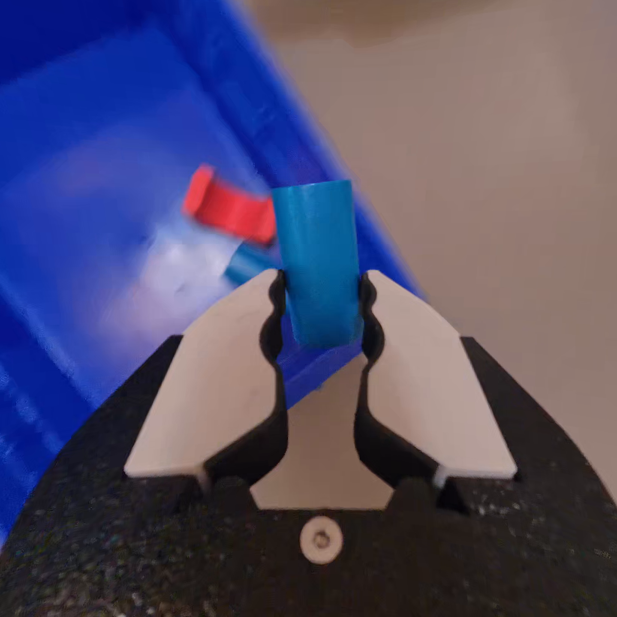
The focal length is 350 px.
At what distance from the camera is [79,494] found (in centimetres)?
6.1

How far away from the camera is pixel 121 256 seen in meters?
0.250

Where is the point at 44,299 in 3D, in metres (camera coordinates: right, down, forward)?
(-0.177, -0.006, 0.242)

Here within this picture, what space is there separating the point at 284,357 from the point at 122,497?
19.4 cm

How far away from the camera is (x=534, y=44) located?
1.003ft

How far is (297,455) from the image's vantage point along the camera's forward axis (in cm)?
27.1

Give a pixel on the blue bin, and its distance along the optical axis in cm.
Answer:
(46, 167), 24.3 cm

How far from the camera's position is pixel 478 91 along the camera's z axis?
0.976ft

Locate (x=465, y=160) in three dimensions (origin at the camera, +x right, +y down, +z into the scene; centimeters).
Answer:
(13.9, -13.1, 29.6)

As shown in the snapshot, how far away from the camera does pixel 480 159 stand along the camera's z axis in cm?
29.8

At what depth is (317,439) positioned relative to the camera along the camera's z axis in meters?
0.273

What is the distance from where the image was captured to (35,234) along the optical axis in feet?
0.793
